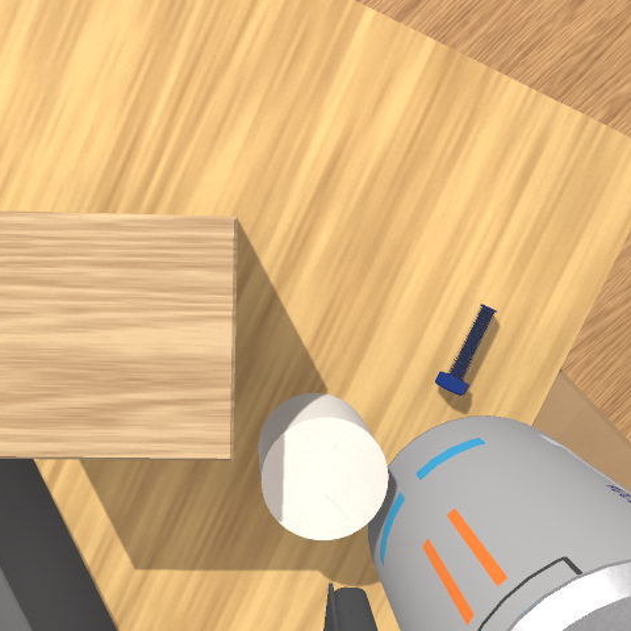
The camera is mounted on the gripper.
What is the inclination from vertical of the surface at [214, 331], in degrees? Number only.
90
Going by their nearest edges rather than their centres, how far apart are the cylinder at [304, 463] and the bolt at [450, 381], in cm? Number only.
2.6
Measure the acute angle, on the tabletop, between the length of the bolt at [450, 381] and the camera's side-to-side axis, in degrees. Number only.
65
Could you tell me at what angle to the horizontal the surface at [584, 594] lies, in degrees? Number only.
45
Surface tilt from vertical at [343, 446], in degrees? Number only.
90
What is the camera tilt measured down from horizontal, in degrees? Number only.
81
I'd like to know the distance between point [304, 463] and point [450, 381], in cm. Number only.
5.5
